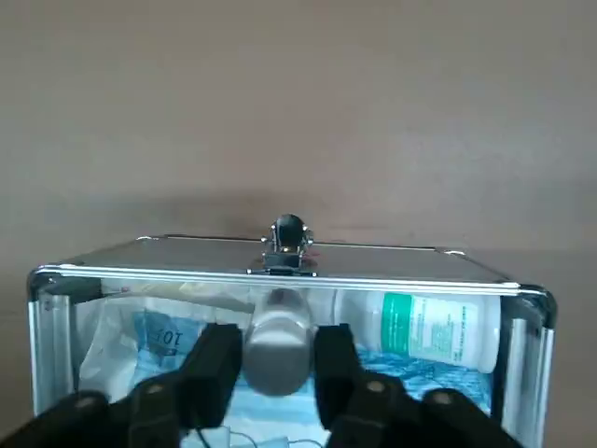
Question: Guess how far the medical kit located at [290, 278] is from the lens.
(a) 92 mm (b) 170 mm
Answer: (b) 170 mm

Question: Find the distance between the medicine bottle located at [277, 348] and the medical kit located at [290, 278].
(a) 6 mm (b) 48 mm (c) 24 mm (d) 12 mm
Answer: (b) 48 mm

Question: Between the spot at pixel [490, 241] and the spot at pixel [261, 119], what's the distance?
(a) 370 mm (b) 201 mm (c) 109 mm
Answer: (b) 201 mm

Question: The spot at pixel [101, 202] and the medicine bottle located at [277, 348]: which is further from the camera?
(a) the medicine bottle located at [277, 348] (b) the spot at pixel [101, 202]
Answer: (b) the spot at pixel [101, 202]

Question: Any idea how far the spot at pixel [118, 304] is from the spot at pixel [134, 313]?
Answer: 10 mm

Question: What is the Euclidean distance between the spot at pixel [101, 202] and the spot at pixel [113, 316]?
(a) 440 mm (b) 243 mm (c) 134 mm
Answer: (c) 134 mm

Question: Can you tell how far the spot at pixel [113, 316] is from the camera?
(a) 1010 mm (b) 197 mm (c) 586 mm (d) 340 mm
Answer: (b) 197 mm

